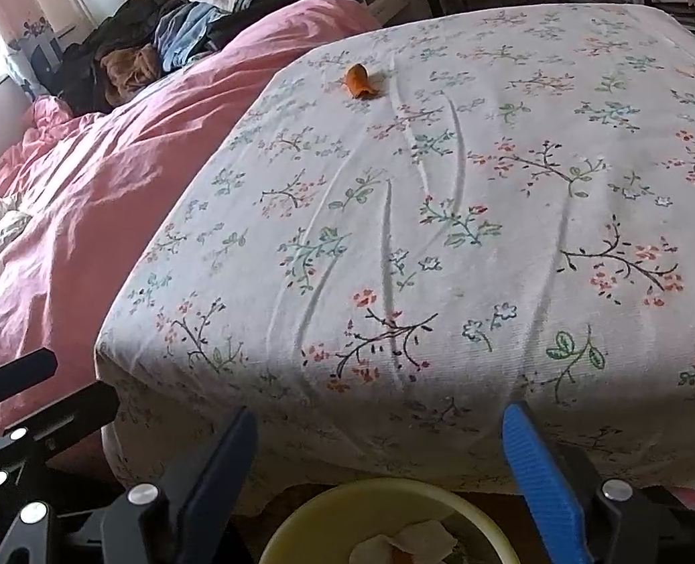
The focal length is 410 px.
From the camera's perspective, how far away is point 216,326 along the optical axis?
0.215 m

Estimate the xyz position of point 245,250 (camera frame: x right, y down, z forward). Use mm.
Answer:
(-64, -20, 254)

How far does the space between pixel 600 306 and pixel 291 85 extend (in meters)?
0.434

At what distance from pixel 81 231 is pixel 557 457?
0.458 m

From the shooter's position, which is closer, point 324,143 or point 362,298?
point 362,298

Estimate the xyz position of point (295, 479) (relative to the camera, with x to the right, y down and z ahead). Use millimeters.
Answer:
(-56, 199, 384)

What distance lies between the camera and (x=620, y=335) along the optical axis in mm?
126

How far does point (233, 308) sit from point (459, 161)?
0.156 meters

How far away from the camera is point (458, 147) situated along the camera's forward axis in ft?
0.811

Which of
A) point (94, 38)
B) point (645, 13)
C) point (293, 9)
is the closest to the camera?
point (645, 13)

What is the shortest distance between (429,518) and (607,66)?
18.09 inches

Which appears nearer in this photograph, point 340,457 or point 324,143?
point 340,457

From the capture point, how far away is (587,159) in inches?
7.65

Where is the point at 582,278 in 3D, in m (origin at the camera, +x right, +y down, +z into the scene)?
(0.094, -0.002, 0.148)

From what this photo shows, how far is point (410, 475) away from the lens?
0.930ft

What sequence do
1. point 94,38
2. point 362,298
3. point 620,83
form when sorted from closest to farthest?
1. point 362,298
2. point 620,83
3. point 94,38

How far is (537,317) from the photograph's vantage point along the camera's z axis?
145mm

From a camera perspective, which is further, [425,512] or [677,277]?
[425,512]

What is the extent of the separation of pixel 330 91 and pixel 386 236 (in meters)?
0.259

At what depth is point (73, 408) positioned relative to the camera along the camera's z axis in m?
0.127

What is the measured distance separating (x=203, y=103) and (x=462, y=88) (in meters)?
0.342

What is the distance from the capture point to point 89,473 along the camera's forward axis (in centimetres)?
31.8

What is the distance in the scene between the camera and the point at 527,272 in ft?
0.530
